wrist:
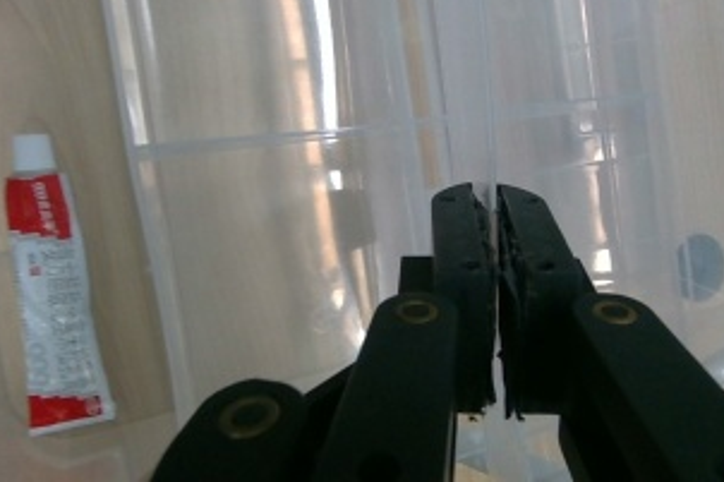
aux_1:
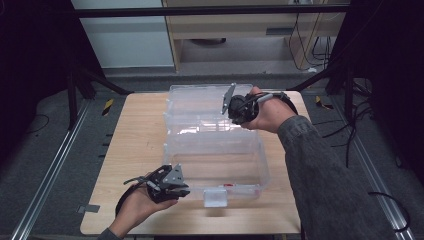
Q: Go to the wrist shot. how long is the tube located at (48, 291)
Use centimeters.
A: 13.4
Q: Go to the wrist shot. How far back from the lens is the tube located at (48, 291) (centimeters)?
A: 22.9
